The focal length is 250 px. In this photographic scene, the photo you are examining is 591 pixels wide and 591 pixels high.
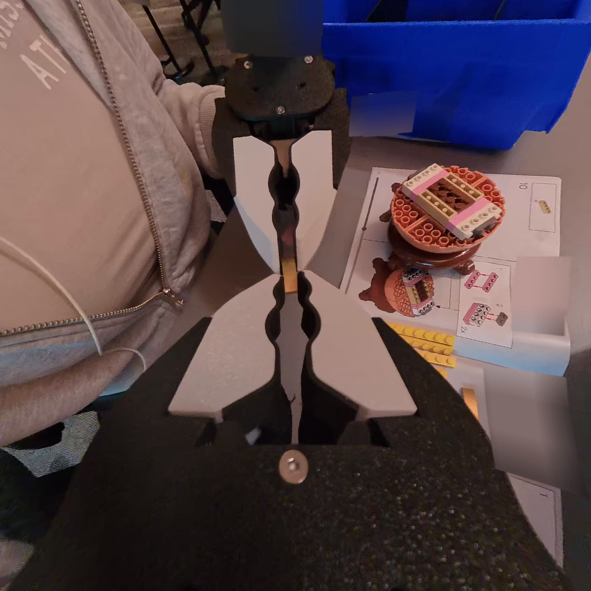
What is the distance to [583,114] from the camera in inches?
10.16

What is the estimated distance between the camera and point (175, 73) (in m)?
1.776

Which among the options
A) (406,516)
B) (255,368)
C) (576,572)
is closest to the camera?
(406,516)

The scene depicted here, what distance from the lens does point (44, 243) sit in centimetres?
16.6

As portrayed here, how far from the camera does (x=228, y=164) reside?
0.521ft

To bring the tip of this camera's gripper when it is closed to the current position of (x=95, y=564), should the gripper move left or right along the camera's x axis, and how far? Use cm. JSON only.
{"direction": "left", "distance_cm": 2.9}

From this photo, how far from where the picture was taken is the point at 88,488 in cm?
4.9

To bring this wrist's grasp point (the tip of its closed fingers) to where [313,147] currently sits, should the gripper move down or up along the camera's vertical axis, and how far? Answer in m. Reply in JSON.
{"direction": "up", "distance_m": 0.084}

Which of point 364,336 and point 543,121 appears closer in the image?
point 364,336

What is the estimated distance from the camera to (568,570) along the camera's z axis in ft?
0.499

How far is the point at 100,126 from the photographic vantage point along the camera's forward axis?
194 millimetres

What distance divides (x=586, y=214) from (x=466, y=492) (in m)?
0.309

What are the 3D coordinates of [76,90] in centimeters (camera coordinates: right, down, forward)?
(-16.1, -15.1, 18.3)

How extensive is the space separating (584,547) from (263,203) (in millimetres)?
292

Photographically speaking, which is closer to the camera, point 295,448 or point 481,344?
point 295,448

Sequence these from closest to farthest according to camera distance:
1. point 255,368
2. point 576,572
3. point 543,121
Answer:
point 255,368 < point 576,572 < point 543,121

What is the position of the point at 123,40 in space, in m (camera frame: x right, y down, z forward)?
(-0.155, -0.230, 0.223)

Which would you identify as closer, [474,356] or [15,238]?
[15,238]

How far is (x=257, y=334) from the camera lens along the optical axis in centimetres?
8.6

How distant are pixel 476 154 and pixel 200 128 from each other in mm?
302

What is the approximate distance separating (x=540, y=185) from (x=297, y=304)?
263 mm

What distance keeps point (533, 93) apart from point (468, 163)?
69 millimetres

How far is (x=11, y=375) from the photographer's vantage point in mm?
162

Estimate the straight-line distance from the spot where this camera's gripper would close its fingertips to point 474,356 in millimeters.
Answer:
169

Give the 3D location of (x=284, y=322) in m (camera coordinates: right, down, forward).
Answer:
(-0.011, 0.027, 0.250)

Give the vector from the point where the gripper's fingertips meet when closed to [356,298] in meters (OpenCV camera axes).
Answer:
(0.060, 0.013, 0.094)

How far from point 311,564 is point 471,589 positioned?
2.3 cm
